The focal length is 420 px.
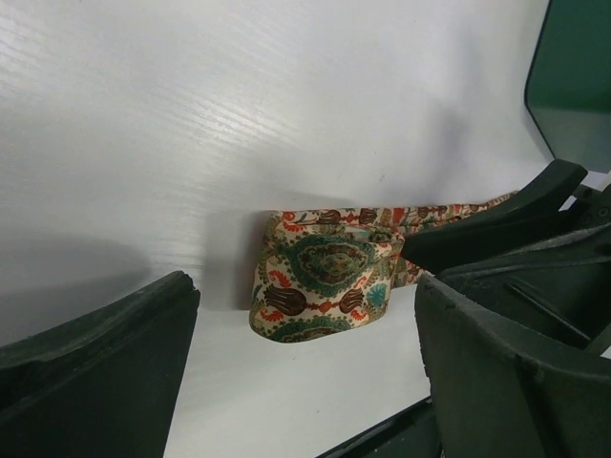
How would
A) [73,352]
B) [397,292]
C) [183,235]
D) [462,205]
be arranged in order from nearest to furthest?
[73,352], [183,235], [397,292], [462,205]

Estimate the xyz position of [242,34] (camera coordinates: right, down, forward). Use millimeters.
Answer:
(-24, -75, 160)

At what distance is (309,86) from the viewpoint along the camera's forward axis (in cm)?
19.4

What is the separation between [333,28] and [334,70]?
19 mm

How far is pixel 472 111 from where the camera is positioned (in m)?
0.340

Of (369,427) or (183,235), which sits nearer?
(183,235)

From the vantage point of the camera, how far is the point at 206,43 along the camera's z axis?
0.150 m

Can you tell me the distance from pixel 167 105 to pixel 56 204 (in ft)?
0.159

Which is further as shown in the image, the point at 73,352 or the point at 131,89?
the point at 131,89

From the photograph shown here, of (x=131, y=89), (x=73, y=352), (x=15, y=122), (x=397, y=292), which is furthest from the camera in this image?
(x=397, y=292)

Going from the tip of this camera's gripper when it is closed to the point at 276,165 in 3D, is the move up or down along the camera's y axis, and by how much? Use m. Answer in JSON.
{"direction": "up", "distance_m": 0.047}

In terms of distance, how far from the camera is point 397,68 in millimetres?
244

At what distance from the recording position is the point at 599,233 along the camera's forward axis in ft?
0.655

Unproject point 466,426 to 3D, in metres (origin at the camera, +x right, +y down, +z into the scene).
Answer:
(0.037, 0.046, 0.094)

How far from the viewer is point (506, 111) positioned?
0.401 metres

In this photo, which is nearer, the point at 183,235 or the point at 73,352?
the point at 73,352

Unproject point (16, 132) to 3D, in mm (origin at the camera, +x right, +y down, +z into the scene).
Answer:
(-79, -26, 114)

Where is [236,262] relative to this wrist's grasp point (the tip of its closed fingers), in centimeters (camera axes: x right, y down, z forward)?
(-3.0, -0.3, 3.5)

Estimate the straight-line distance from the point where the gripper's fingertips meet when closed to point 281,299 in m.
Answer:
0.027

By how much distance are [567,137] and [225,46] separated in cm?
48.7

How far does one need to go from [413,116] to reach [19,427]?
0.259 meters

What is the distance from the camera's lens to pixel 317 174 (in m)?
0.212

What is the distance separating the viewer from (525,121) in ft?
1.493

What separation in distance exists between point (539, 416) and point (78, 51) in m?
0.142

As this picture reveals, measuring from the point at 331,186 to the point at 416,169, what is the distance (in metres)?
0.096

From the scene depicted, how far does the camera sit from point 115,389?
3.64 inches

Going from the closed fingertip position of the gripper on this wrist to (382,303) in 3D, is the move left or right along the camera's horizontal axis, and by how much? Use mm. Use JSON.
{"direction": "right", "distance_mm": 39}
